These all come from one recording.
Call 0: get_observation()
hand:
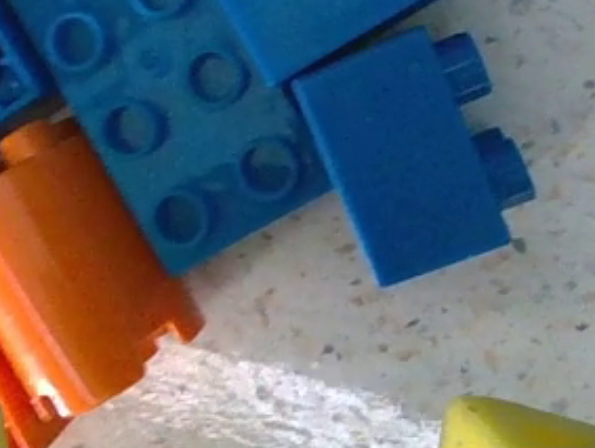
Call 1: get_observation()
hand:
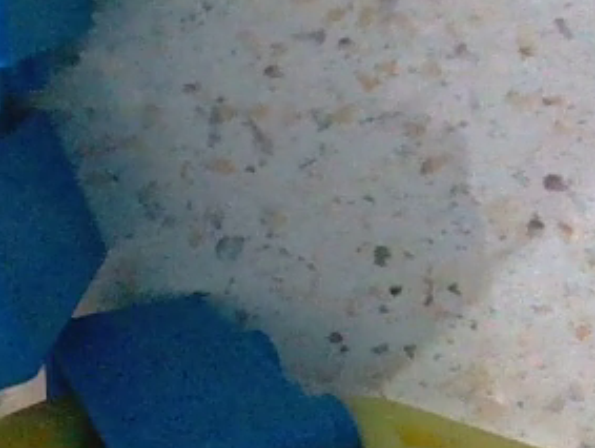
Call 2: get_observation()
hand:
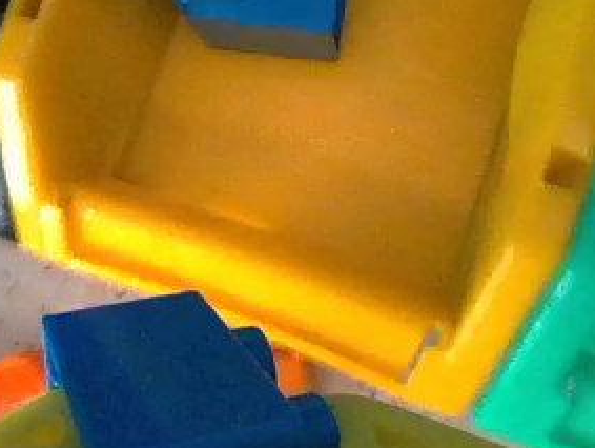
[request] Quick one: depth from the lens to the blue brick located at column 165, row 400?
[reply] 7.7 cm
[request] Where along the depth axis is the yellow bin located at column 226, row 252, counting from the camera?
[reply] 19.6 cm
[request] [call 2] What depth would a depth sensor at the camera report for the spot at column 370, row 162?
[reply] 23.5 cm
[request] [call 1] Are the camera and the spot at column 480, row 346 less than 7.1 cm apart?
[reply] Nope
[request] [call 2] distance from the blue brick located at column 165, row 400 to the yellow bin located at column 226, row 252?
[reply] 12.0 cm
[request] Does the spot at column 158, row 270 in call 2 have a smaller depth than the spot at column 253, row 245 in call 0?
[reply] Nope
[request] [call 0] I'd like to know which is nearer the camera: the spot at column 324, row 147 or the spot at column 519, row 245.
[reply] The spot at column 324, row 147
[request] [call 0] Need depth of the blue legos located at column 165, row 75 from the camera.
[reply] 12.5 cm
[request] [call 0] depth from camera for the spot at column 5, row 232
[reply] 12.4 cm
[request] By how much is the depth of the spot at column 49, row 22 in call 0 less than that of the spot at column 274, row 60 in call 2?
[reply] 11.3 cm
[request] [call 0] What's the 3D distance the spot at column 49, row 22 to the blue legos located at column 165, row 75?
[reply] 2.1 cm
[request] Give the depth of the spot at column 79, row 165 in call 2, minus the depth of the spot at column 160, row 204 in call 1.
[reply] 11.1 cm
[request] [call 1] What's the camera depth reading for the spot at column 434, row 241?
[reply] 9.9 cm
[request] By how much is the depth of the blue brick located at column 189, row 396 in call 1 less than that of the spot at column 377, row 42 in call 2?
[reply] 15.6 cm
